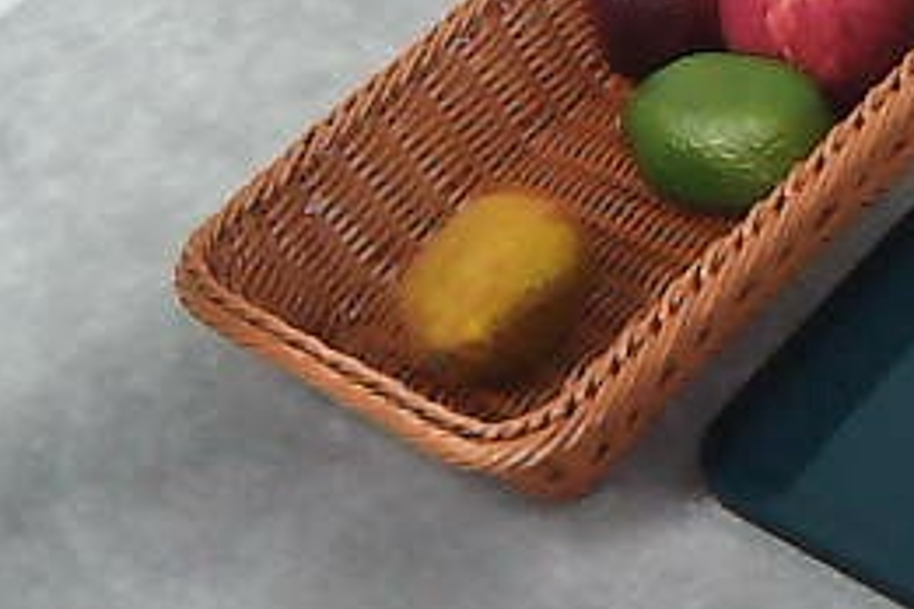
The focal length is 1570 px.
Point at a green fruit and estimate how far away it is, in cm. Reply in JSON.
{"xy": [719, 124], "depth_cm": 53.7}
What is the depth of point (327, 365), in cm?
50.6
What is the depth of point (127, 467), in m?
0.588
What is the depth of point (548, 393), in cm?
54.3
